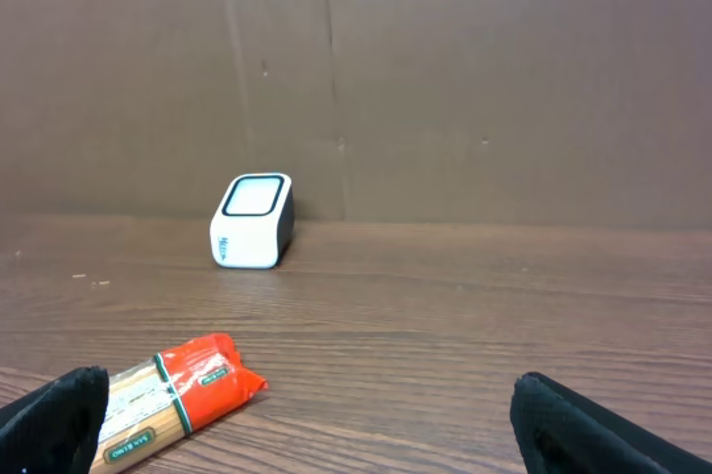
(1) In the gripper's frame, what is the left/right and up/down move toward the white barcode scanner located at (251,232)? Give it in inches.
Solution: To line the gripper up with the white barcode scanner located at (251,232) in its own frame, it should move 3.0 inches left and 5.7 inches down.
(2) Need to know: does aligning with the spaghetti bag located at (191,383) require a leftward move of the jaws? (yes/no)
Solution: Yes
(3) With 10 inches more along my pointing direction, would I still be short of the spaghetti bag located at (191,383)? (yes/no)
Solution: No
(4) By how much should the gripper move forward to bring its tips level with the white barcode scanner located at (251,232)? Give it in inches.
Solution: Only counting the approach direction, the white barcode scanner located at (251,232) is forward of the fingertip plane by 16.1 inches.
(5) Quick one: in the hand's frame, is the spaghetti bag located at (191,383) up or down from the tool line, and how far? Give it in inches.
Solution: The gripper's vertical error to the spaghetti bag located at (191,383), expressed in its own frame, is 6.4 inches down.
